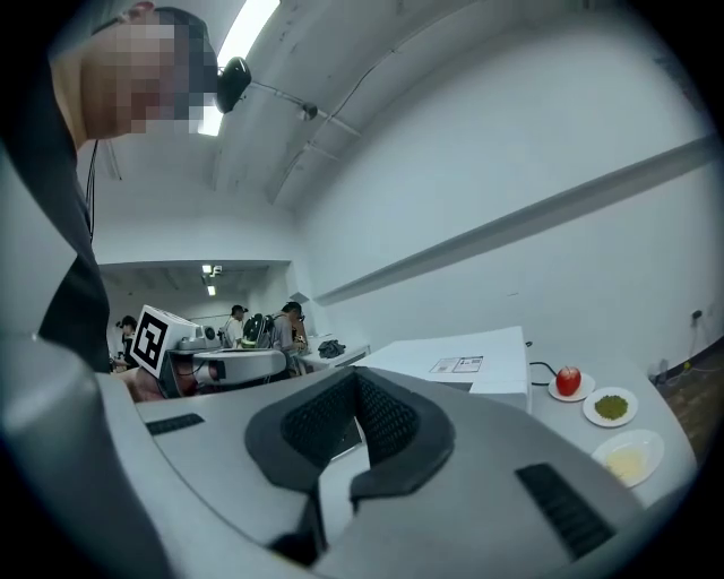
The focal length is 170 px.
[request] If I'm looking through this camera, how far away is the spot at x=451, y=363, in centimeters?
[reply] 30.6 centimeters
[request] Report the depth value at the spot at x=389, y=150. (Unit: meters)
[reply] 1.380 meters
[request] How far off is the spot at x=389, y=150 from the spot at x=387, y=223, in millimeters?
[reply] 734 millimeters
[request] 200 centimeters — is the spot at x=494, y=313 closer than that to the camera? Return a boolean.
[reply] True
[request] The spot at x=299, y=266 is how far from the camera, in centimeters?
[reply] 256.3 centimeters
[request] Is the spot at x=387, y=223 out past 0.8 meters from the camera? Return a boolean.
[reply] True
